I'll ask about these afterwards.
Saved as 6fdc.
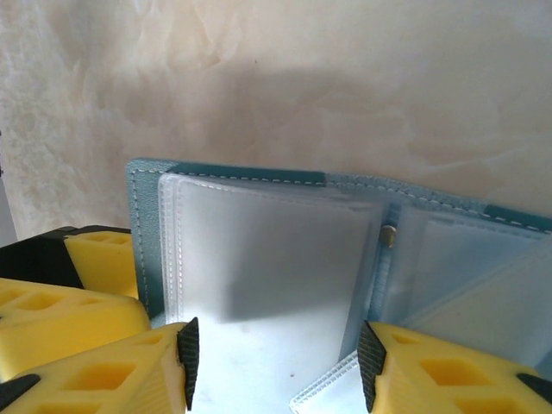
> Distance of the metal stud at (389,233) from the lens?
9.1 cm
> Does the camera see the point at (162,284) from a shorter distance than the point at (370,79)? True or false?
false
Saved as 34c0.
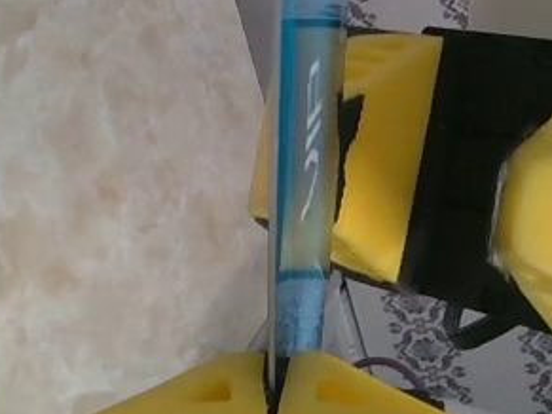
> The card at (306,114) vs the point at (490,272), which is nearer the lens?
the card at (306,114)
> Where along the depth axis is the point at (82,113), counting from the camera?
44.3 cm
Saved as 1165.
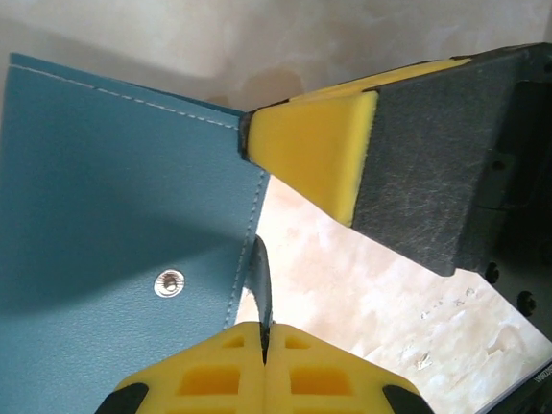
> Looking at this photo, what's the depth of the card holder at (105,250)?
10.2 cm
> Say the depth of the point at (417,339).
24.3 cm
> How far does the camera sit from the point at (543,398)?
38.9 cm
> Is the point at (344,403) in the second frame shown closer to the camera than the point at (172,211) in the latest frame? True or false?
true
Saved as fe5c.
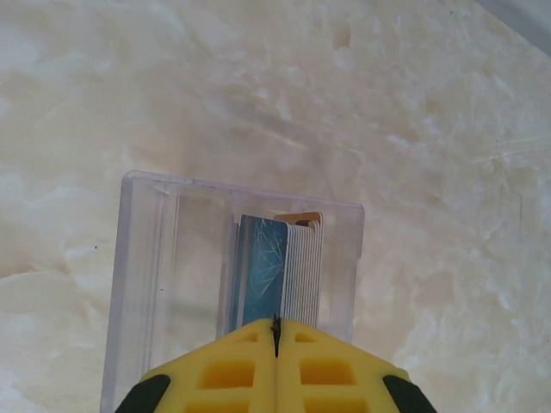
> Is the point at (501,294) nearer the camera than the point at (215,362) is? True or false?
false
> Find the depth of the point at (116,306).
15.3 cm
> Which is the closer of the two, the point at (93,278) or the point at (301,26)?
the point at (93,278)
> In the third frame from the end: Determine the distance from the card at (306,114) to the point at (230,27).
59.4 cm
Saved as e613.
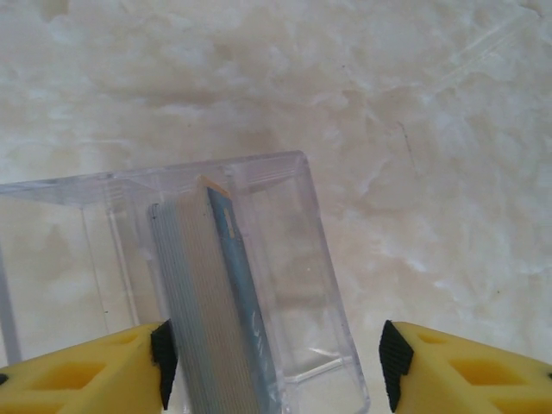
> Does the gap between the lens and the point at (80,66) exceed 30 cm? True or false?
false
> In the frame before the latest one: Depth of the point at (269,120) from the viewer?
18.5 cm
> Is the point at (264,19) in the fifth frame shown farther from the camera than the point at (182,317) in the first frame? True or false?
true
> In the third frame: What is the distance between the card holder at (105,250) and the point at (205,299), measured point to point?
3.4 cm
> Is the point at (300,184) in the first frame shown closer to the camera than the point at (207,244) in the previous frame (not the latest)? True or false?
true
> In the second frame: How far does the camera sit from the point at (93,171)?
44.9 cm
